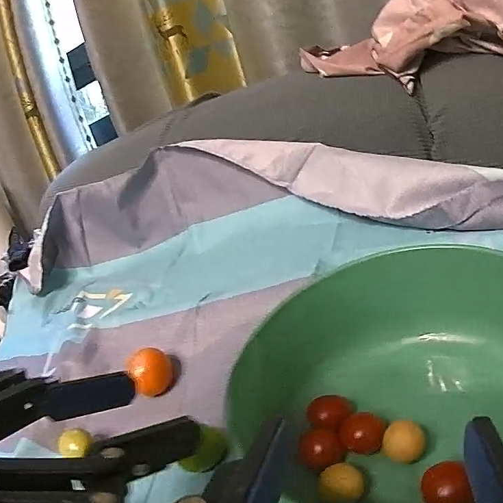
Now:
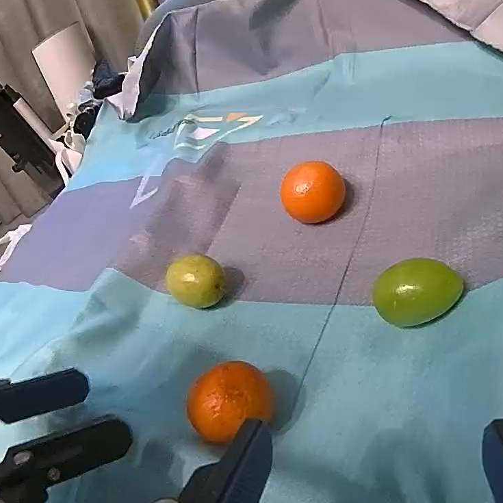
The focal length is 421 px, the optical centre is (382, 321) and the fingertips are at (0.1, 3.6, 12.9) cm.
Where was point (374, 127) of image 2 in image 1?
[192, 309]
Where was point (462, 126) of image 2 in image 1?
[253, 297]
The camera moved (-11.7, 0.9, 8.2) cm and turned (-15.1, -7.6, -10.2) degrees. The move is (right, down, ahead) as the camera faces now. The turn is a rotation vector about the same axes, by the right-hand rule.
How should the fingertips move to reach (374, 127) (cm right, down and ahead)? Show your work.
Match in image 1: (192, 309)
Lens distortion: too large to triangulate
Depth by eye ≈ 31.0 cm
Right of the camera ≈ -0.6 cm
Down from the camera ≈ -15.5 cm
Offset = (right, down, depth) − fingertips = (-0.6, -15.5, 31.0) − (0.1, 3.6, 12.9) = (-0.7, -19.1, 18.1) cm
Between the fingers? no
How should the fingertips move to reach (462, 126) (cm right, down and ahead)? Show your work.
Match in image 1: (253, 297)
Lens distortion: too large to triangulate
Depth by eye ≈ 29.0 cm
Right of the camera ≈ 6.0 cm
Down from the camera ≈ -14.8 cm
Offset = (right, down, depth) − fingertips = (6.0, -14.8, 29.0) − (0.1, 3.6, 12.9) = (5.9, -18.4, 16.1) cm
Between the fingers? no
